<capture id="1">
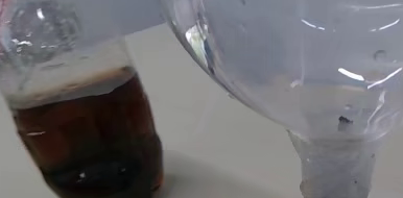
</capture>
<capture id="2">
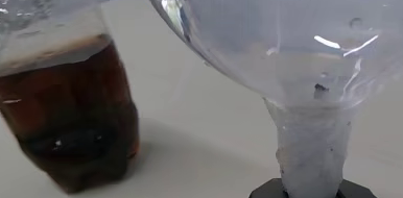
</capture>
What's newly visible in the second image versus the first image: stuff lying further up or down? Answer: Down
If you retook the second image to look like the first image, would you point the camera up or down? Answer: Up
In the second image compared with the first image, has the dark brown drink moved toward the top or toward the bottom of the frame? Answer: Toward the top
